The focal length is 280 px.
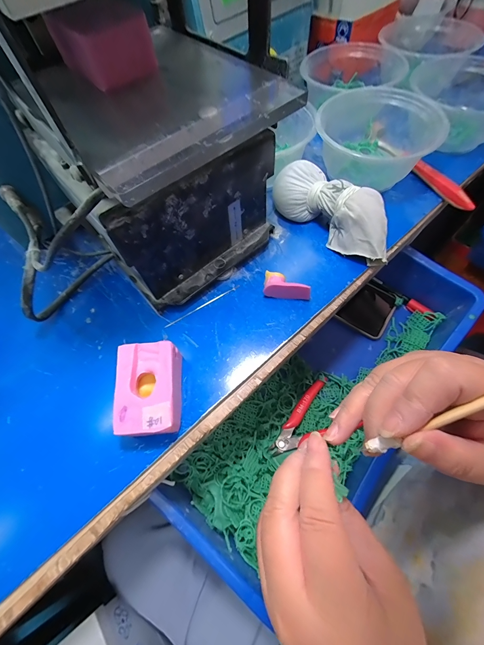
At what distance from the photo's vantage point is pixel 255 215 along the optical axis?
0.287 meters

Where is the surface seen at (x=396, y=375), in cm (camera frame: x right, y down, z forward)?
(8.5, 2.9, 15.1)

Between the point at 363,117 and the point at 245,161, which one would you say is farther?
the point at 363,117

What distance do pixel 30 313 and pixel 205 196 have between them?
0.188 meters

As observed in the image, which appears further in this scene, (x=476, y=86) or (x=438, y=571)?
(x=476, y=86)

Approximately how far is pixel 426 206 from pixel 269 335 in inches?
9.70

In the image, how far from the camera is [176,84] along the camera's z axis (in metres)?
0.187

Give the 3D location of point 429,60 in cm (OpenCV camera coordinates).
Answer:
(24.6, -34.4, 36.1)

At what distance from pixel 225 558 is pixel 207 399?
161mm

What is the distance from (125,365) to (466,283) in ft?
1.323

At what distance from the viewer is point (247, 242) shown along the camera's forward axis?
298 mm

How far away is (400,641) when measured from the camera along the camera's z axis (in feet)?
0.377

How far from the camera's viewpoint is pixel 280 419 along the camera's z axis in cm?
35.6

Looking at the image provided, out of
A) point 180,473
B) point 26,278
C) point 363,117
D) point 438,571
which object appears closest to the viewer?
point 438,571

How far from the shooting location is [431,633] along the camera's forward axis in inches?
6.75

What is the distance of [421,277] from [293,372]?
8.76 inches

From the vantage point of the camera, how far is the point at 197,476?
321mm

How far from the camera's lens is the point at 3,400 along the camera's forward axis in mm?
252

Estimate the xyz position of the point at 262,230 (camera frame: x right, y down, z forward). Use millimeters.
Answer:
(23, -102, 304)

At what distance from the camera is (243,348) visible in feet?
0.850

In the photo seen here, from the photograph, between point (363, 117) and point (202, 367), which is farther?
point (363, 117)

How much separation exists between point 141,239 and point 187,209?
43mm

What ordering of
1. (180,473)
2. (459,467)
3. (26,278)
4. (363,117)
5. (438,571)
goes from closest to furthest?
(459,467) → (438,571) → (26,278) → (180,473) → (363,117)
